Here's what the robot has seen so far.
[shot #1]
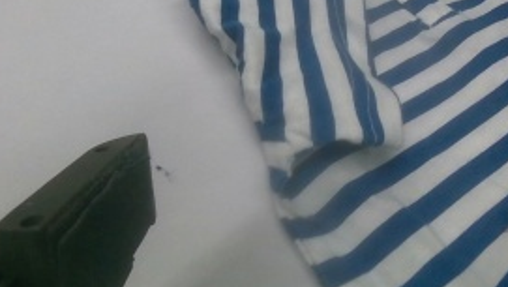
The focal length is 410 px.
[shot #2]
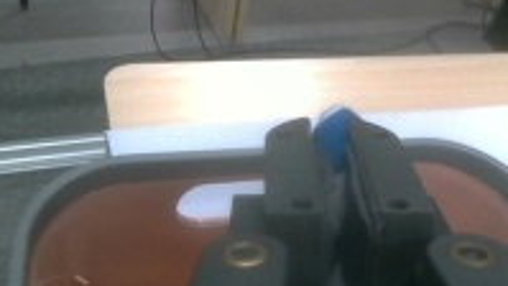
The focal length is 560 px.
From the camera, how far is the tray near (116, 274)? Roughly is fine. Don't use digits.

Twenty-three centimetres

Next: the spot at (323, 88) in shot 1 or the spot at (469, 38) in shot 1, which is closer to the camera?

The spot at (323, 88) in shot 1

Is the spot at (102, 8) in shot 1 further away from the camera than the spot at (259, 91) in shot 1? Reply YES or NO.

YES

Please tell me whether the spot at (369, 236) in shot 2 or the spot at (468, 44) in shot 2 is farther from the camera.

The spot at (468, 44) in shot 2

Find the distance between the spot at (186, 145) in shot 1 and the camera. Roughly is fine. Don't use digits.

Sixteen centimetres

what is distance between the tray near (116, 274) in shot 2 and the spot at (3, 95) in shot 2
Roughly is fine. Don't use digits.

One hundred twenty-two centimetres

